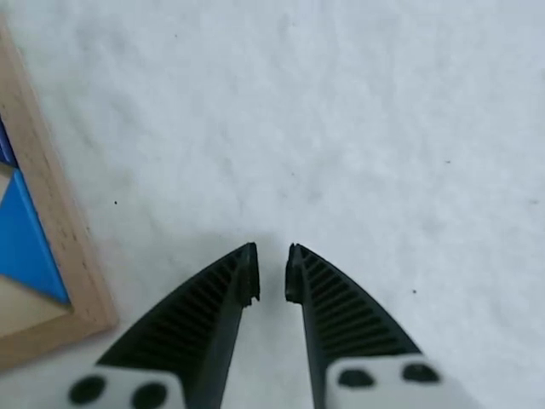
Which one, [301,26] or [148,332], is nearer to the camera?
[148,332]

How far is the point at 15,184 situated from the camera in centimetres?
14.2

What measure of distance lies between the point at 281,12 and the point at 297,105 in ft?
0.121

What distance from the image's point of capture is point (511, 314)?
0.501 feet

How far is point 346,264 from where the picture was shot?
15.5 centimetres

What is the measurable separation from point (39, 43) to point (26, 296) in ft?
0.323

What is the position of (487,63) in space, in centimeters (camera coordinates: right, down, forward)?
(8.5, -5.7, 15.6)

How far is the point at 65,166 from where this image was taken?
15.5 cm

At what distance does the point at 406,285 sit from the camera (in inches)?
6.07

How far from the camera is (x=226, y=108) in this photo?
0.157 metres

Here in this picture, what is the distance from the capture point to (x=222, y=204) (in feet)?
0.514

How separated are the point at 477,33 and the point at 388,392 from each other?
146 millimetres

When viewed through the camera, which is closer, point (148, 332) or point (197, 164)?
point (148, 332)

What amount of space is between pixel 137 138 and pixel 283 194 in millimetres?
64

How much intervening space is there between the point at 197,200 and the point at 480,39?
0.132 meters

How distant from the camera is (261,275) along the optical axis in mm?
155

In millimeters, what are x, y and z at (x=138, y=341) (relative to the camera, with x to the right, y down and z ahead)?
(-31, 30, 85)

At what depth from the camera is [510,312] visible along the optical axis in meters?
0.153

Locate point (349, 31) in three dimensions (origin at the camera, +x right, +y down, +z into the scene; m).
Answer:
(0.029, -0.071, 0.158)

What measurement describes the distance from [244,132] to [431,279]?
9.6 cm

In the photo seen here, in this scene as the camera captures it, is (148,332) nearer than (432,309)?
Yes
